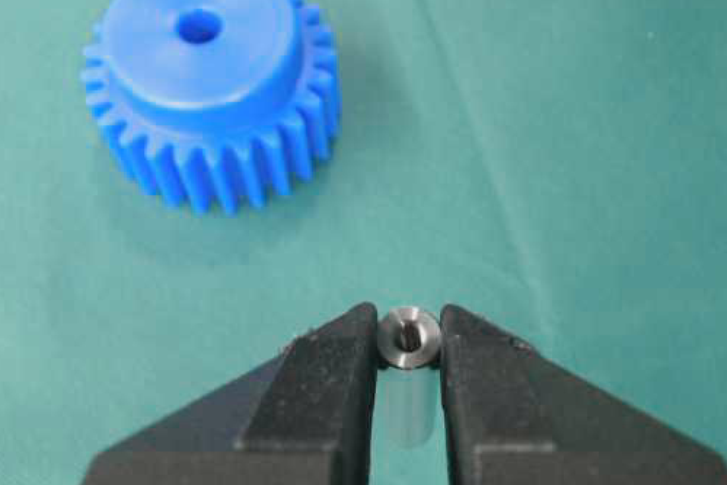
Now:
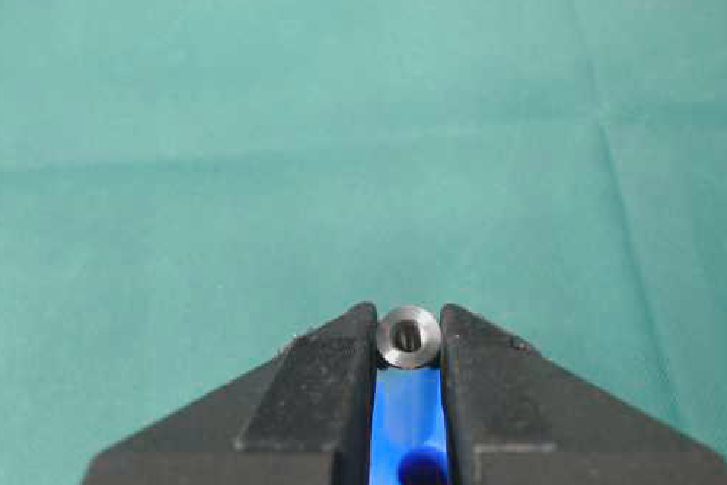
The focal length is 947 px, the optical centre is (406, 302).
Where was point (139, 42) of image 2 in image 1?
out of view
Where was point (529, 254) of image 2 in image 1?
out of view
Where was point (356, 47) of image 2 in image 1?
out of view
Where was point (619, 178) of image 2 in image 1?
out of view
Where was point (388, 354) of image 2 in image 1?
moved
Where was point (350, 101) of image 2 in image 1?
out of view
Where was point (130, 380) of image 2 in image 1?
out of view
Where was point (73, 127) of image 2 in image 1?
out of view
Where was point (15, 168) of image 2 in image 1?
out of view
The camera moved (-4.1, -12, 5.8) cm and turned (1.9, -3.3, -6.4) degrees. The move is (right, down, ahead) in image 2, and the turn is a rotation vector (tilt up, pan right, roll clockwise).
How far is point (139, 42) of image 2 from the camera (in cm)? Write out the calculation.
Match in image 1: out of view, so can't triangulate
Estimated depth ≈ 35.0 cm
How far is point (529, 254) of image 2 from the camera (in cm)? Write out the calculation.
Match in image 1: out of view, so can't triangulate
Estimated depth ≈ 31.0 cm
